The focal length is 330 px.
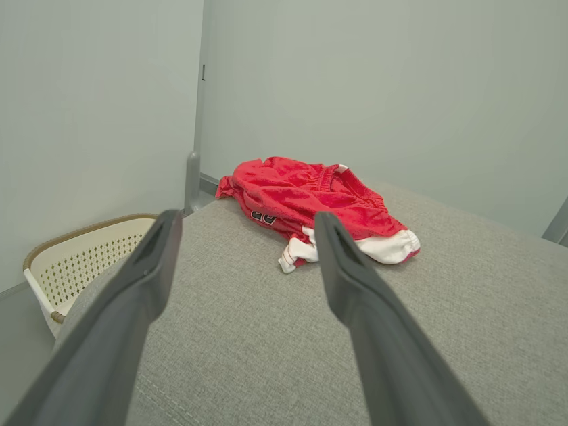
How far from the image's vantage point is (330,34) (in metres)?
0.810

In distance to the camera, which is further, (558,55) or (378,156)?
(378,156)

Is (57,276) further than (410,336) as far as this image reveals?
Yes

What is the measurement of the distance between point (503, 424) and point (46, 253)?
0.664 m

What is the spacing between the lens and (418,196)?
554mm

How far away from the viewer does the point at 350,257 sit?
8.9 centimetres

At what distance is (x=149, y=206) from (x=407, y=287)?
625 millimetres

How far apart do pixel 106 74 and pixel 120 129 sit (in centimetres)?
10.7

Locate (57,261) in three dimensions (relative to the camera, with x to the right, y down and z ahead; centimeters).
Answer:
(-43.1, 9.4, 57.5)

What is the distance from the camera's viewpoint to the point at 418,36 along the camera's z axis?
74.6 centimetres

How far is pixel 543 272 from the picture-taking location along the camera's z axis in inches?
16.02

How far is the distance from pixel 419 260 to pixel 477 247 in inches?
3.93

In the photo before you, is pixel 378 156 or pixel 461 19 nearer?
pixel 461 19

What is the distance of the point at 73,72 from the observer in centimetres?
48.5

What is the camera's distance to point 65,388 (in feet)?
0.171

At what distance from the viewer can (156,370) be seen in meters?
0.226

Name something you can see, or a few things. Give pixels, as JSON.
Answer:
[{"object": "garment", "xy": [321, 202]}]

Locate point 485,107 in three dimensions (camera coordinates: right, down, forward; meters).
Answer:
(0.424, -0.225, 0.749)
